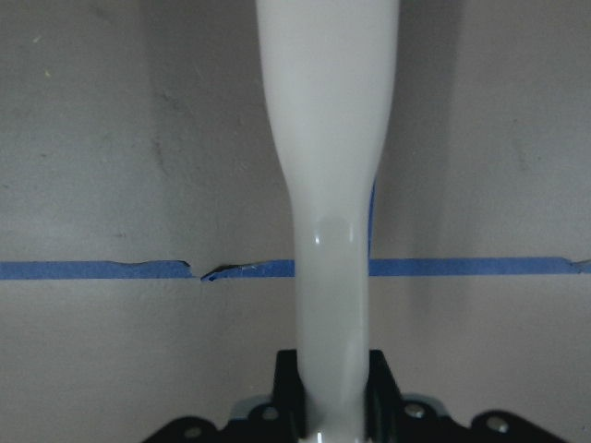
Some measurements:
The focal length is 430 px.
[request] Find which of the point at (553, 75) and the point at (573, 303) lies farther from the camera.
[reply] The point at (573, 303)
[request] Find which of the point at (44, 169) and the point at (103, 378) lies farther from the camera.
[reply] The point at (103, 378)
[request] Find which of the point at (455, 139) and the point at (421, 417) lies farther from the camera.
[reply] The point at (455, 139)
[request] What distance is there between the point at (44, 169) and the point at (455, 139)?
[reply] 18.3 centimetres
